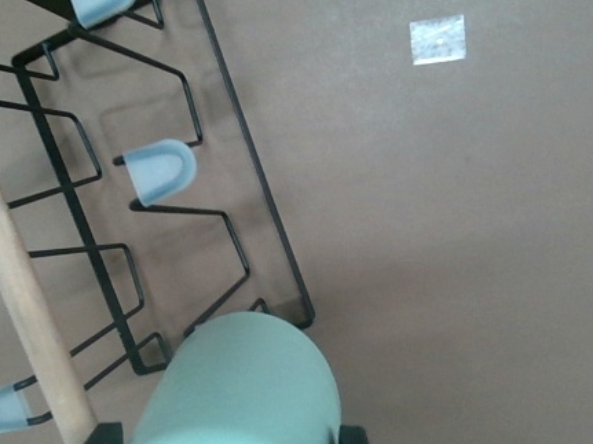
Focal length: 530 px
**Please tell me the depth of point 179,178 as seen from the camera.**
Somewhere near 195mm.

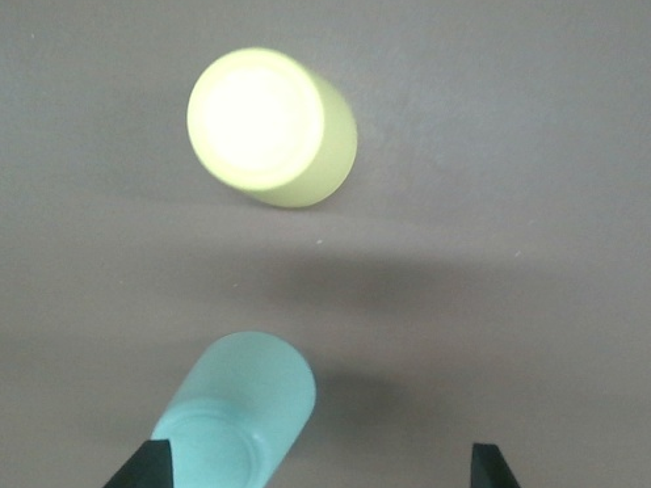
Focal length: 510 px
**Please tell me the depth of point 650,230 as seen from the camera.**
Somewhere near 273mm.

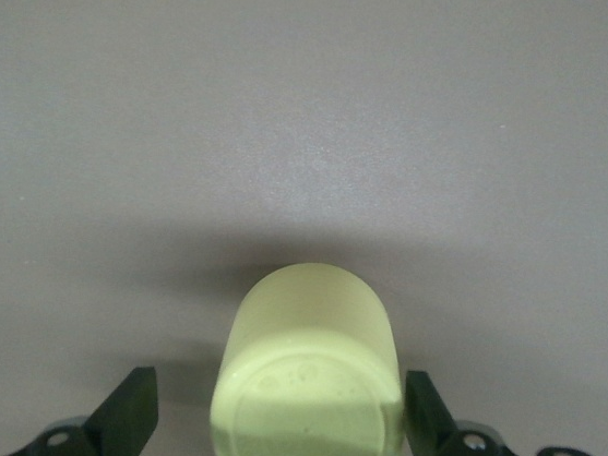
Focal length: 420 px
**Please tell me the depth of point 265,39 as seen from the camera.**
Somewhere near 195mm.

